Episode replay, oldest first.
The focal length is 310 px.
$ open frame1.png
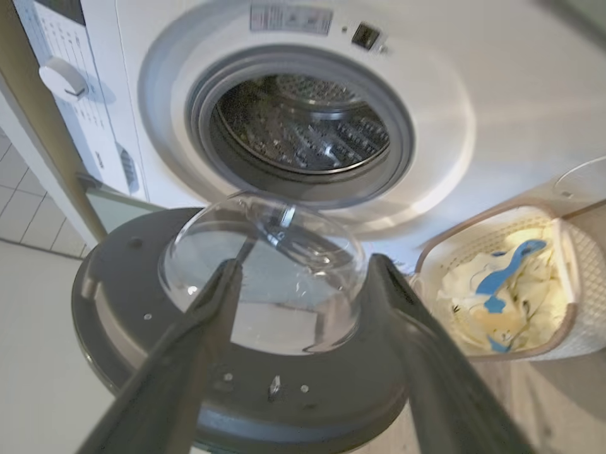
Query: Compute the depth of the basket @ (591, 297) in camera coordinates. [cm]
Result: 36.8 cm
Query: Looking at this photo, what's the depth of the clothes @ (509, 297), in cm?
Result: 46.1 cm
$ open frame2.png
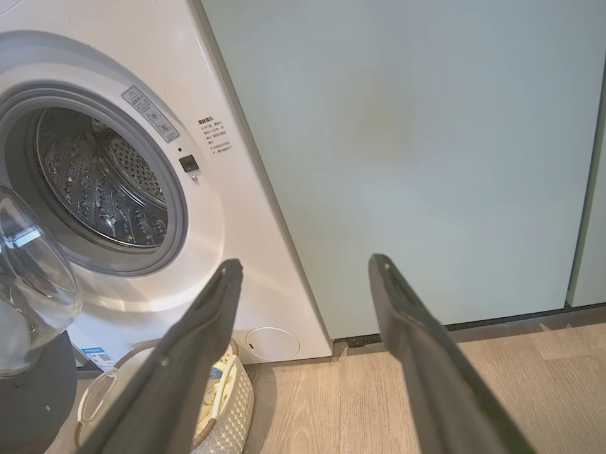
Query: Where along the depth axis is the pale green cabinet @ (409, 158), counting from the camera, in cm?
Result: 39.5 cm
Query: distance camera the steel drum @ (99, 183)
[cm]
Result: 56.9 cm
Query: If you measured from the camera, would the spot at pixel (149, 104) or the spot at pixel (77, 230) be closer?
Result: The spot at pixel (149, 104)
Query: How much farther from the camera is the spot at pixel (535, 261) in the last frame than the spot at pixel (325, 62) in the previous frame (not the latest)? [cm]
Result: 13.7 cm
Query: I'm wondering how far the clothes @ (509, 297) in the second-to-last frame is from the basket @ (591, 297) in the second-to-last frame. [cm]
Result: 10.5 cm
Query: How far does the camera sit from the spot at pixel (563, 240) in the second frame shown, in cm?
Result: 44.6 cm
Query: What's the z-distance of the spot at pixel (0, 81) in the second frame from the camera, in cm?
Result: 39.9 cm
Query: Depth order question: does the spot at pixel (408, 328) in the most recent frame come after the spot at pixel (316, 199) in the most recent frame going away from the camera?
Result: No
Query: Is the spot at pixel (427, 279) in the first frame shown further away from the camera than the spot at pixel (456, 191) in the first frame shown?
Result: Yes
